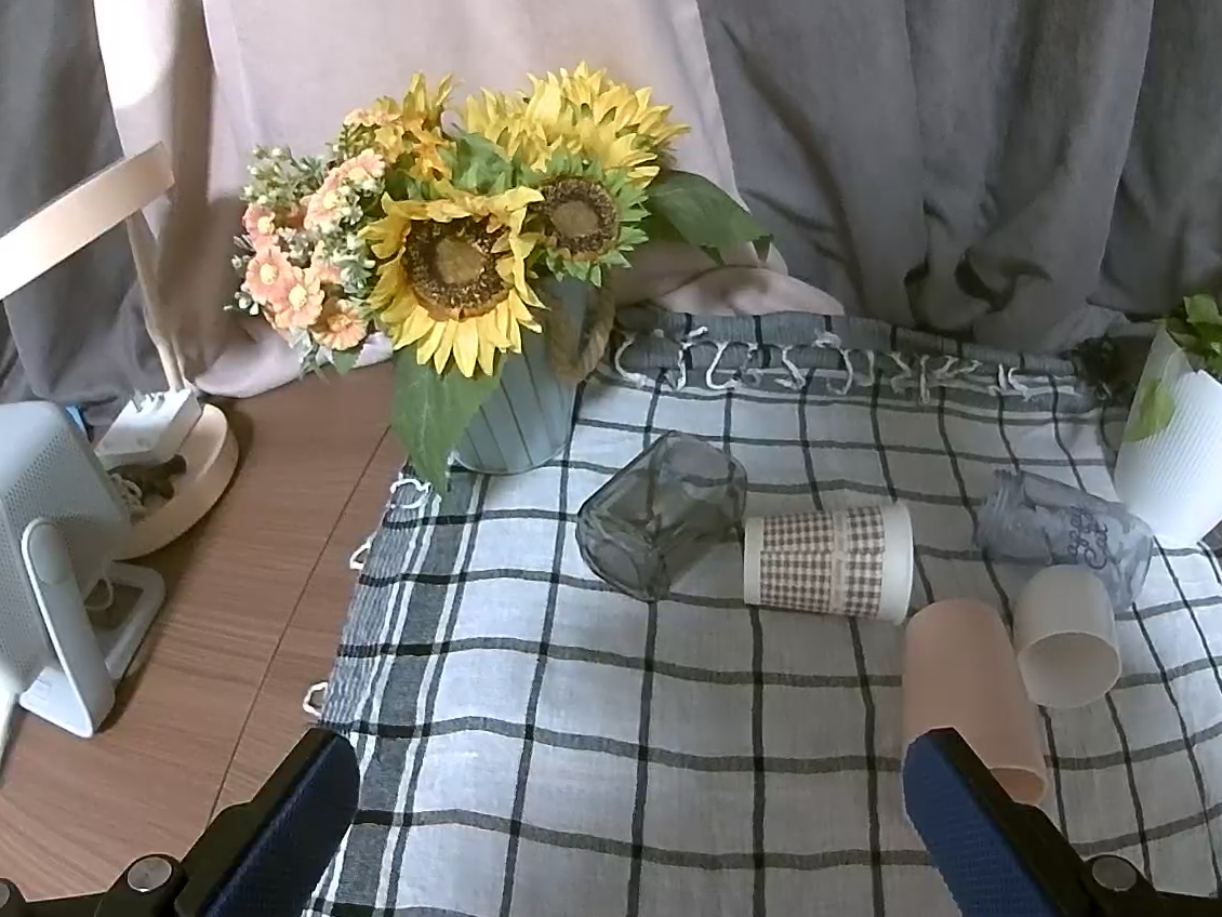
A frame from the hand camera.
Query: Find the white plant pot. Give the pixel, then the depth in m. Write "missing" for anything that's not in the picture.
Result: (1196, 440), 0.35 meters
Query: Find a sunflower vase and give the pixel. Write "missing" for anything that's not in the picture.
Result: (520, 414)
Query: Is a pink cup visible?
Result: Yes.
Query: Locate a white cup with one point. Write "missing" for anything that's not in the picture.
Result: (1063, 639)
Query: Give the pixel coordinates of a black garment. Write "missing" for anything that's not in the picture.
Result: missing
